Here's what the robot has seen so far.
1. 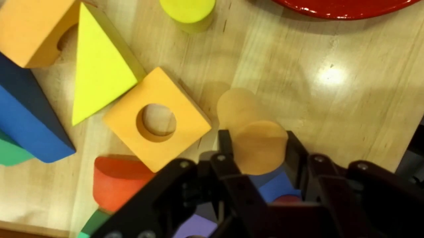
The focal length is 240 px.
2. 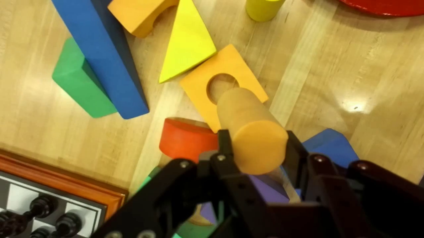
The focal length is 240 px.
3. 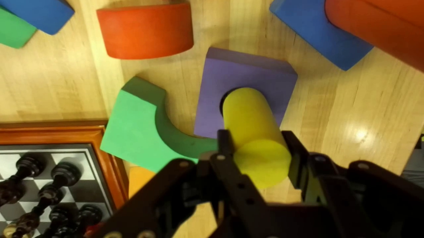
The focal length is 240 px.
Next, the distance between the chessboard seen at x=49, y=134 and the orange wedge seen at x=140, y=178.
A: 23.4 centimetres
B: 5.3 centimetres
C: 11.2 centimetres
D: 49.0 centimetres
C: 11.2 centimetres
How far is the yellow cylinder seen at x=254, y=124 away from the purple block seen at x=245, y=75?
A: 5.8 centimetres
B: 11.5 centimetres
A: 5.8 centimetres
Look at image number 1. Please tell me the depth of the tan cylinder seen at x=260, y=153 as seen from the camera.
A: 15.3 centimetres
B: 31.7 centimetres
A: 15.3 centimetres
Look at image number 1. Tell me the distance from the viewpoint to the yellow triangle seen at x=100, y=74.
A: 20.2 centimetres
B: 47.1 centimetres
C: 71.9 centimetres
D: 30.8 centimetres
A: 20.2 centimetres
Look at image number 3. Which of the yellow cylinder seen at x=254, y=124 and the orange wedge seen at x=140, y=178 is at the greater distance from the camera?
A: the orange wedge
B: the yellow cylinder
A: the orange wedge
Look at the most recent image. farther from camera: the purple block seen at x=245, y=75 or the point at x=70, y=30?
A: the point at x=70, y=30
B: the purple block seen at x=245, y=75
A: the point at x=70, y=30
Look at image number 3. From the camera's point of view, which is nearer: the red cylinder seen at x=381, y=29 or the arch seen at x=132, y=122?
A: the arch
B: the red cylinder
B: the red cylinder
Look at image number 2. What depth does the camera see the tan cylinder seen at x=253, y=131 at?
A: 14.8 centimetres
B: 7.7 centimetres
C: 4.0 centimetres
A: 14.8 centimetres
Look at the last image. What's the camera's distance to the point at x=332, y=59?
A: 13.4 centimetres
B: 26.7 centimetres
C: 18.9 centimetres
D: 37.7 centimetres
C: 18.9 centimetres
